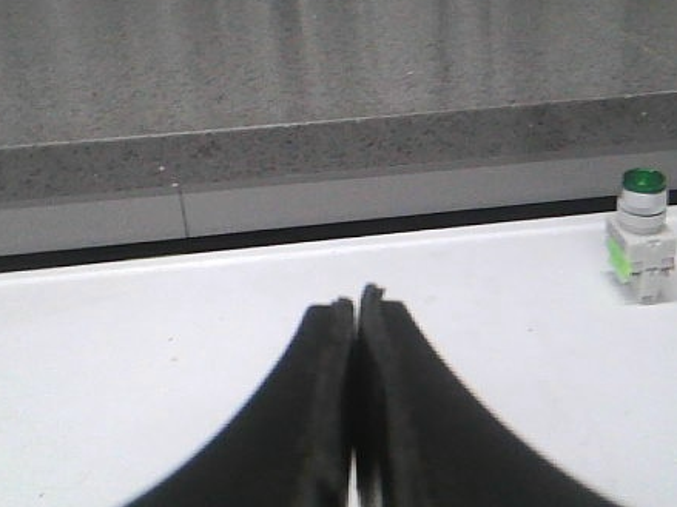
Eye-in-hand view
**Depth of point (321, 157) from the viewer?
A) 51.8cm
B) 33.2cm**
A)

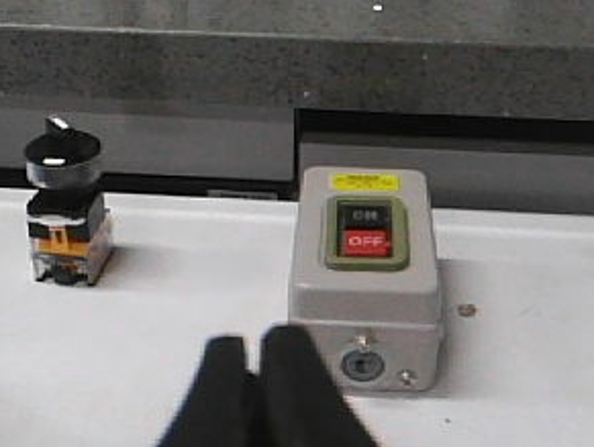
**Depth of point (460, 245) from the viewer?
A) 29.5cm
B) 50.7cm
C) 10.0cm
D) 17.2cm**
B)

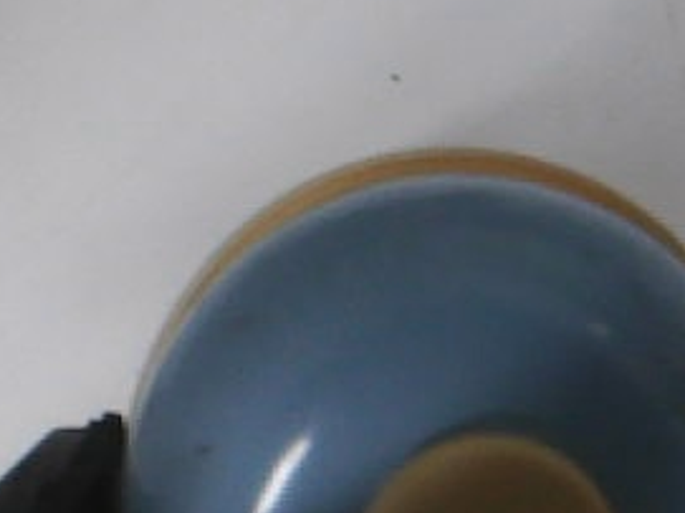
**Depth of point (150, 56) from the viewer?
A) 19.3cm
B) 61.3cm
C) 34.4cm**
A)

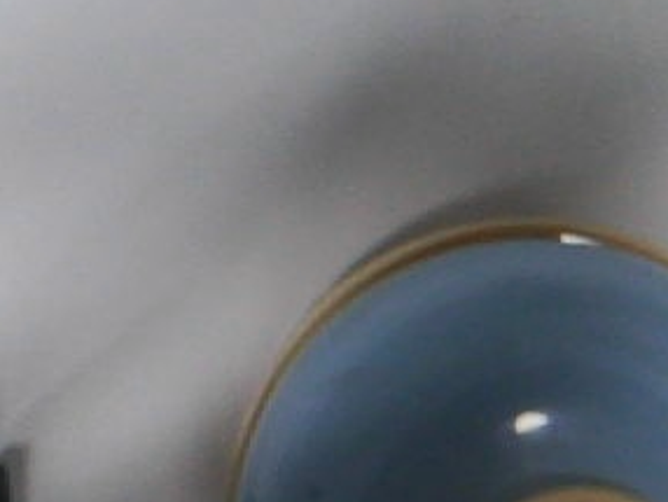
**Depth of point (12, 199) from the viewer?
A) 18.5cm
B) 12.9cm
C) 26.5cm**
B)

